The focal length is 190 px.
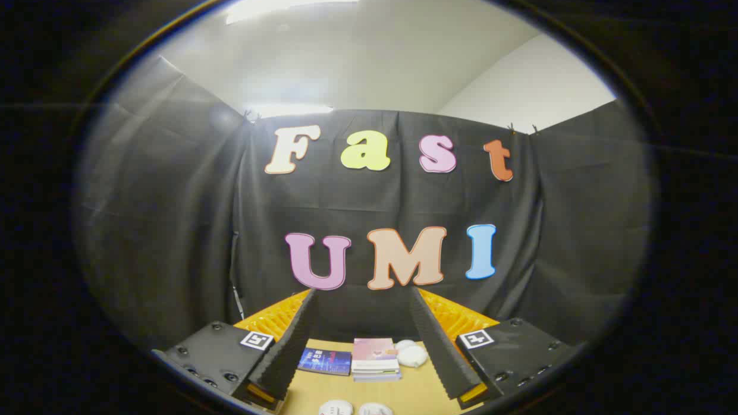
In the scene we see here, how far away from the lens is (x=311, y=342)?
65.4 centimetres

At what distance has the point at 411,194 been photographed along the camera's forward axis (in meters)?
0.868

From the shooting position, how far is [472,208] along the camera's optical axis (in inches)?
32.62

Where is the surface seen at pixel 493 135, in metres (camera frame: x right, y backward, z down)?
(0.703, -0.877, -0.476)

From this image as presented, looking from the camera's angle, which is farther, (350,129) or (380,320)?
(350,129)

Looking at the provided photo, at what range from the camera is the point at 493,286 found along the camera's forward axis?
734 mm

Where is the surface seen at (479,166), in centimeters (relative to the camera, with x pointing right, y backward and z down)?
(55.3, -85.6, -24.5)

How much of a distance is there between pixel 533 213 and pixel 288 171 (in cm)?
127.0

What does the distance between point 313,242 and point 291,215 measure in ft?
0.602

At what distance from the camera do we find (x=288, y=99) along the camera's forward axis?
1.028 m

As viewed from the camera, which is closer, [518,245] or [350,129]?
[518,245]

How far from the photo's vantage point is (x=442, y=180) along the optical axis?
0.869 metres

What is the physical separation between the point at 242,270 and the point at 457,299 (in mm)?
1089

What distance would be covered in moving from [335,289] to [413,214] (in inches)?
21.02

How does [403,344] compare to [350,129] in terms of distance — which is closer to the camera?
[403,344]

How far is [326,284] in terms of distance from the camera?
0.818 metres

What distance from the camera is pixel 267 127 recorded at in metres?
0.998
